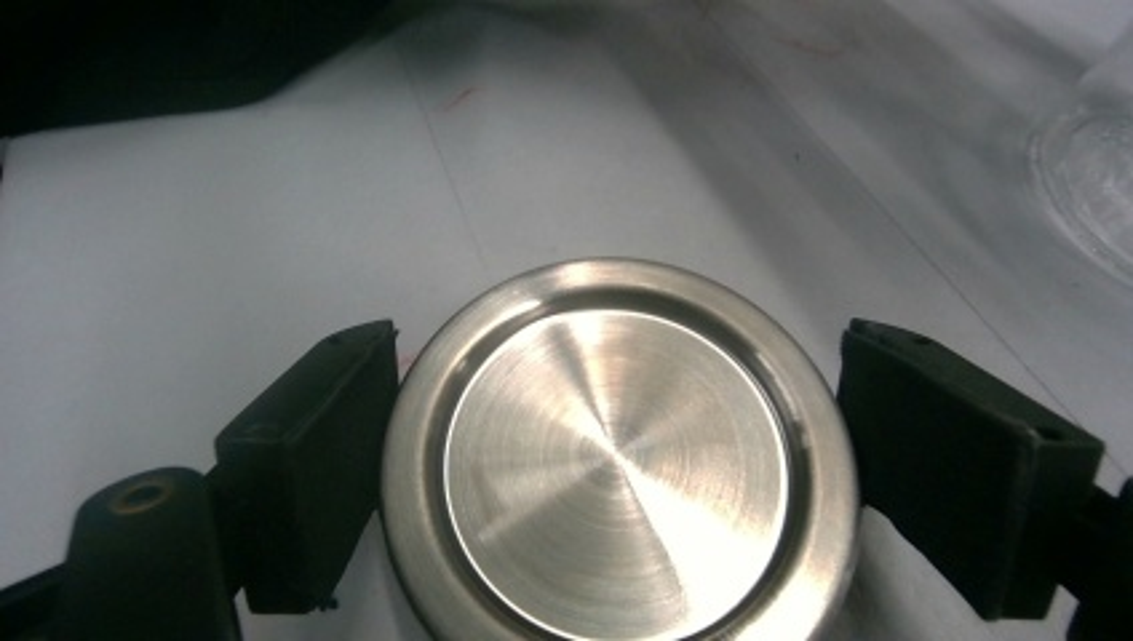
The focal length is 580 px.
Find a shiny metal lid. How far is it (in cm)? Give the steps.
Position in the image: (618, 490)
Opposite edges: (386, 448), (848, 448)
Size in the image = 848 - 386 = 462 px
Actual size ~ 6.1 cm
Depth = focal length * actual size / size in the image = 580 * 6.1 / 462 = 7.7 cm
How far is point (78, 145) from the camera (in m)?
0.152
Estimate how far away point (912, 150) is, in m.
0.145
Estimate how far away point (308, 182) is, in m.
0.143
